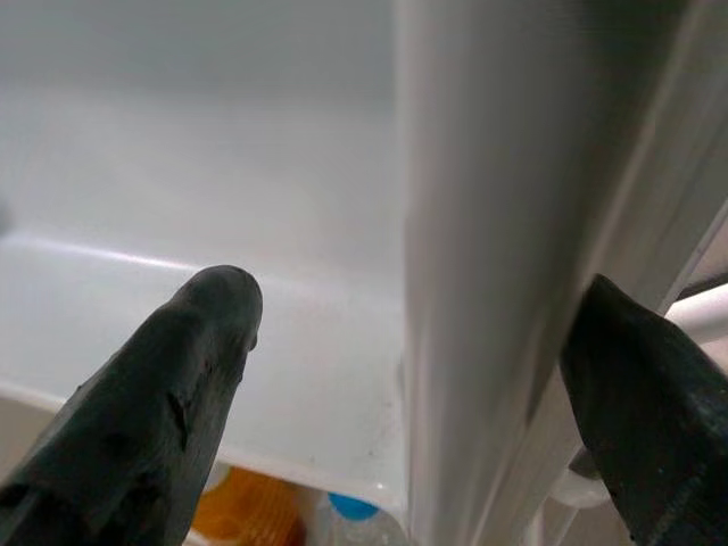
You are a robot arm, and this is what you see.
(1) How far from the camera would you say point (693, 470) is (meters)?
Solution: 0.061 m
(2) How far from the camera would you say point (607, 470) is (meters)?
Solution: 0.070 m
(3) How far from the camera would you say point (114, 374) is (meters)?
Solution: 0.062 m
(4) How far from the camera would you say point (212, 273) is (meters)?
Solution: 0.093 m
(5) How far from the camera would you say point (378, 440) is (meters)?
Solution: 0.183 m
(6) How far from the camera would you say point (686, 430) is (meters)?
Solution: 0.063 m
